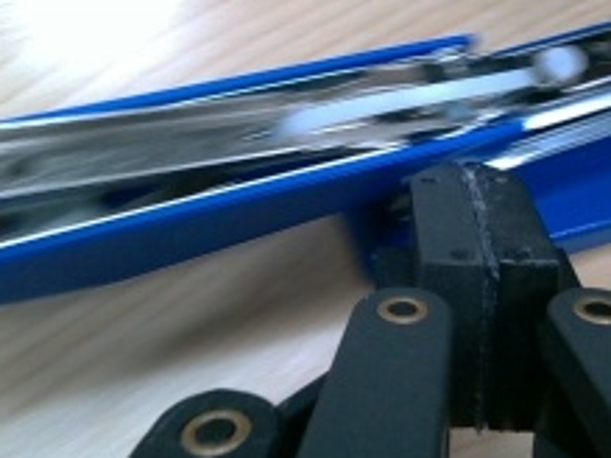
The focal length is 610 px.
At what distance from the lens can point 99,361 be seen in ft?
0.39

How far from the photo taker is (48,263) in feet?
0.31

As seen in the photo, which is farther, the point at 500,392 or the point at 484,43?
the point at 484,43

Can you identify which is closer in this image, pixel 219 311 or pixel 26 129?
pixel 26 129

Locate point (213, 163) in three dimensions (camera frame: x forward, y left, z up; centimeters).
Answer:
(9.8, 1.4, 1.0)

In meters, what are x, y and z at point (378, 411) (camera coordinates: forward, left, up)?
(0.047, -0.006, -0.014)

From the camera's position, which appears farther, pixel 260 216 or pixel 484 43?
pixel 484 43

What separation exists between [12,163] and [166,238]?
0.94 inches

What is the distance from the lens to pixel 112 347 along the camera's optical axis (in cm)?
12.0

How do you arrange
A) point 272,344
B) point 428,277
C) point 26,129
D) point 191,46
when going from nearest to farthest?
point 428,277, point 26,129, point 272,344, point 191,46

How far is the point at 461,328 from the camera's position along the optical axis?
6.5 cm

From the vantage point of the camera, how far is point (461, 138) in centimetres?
10.0

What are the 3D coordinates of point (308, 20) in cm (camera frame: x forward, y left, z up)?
(16.4, -0.1, 5.6)

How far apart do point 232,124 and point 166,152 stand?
0.040 ft

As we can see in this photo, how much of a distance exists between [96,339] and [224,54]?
77 mm

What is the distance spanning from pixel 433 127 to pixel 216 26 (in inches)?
3.29

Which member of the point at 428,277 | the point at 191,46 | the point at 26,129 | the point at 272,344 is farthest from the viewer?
the point at 191,46

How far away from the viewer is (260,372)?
0.12 m

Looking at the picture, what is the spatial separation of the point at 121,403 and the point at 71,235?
0.04 m

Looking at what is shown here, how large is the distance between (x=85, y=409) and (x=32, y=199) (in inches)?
1.62

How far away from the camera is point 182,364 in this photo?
4.63 inches

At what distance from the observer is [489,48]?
0.16 m

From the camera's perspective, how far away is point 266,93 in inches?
4.22
